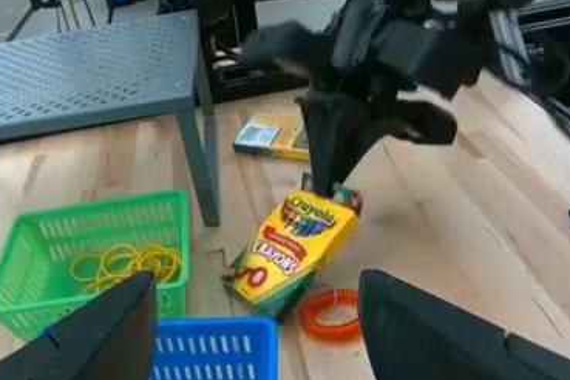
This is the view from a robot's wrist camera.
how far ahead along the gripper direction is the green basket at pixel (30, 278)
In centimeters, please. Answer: 27.1 cm
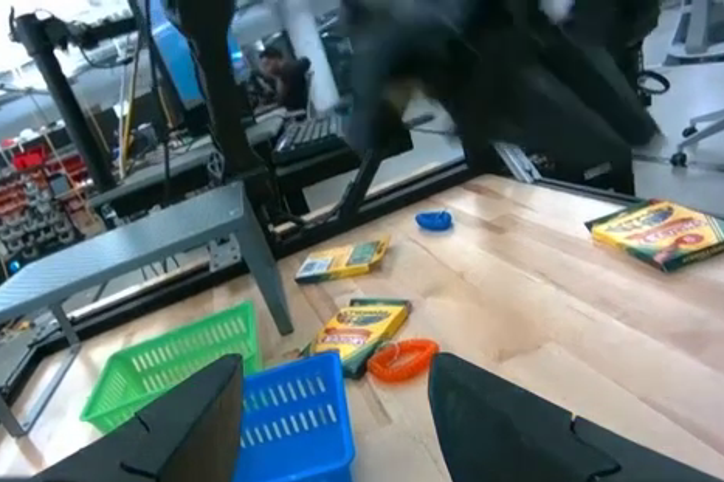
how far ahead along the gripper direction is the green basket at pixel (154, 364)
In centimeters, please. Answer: 33.9 cm
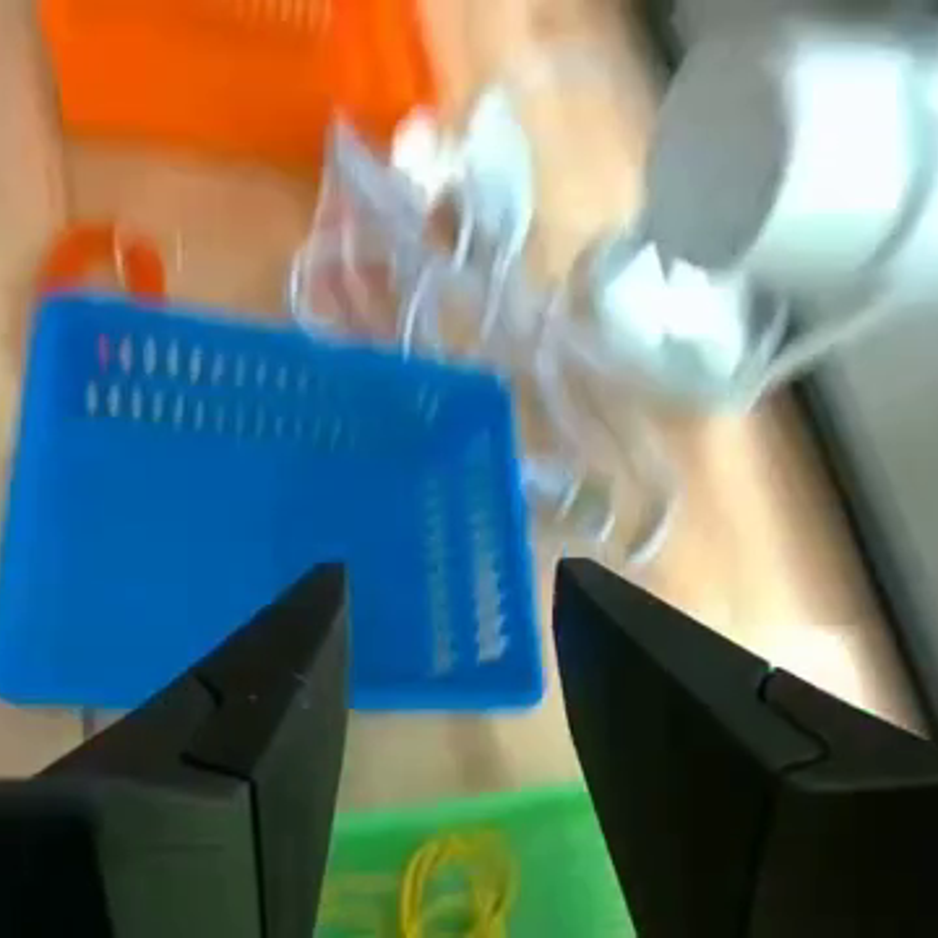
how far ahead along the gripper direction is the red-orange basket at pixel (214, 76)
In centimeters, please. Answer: 23.9 cm
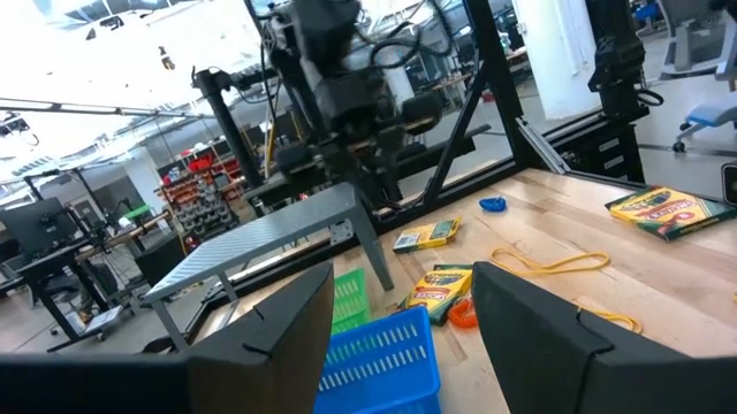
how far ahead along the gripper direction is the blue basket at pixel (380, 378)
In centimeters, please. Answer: 19.0 cm
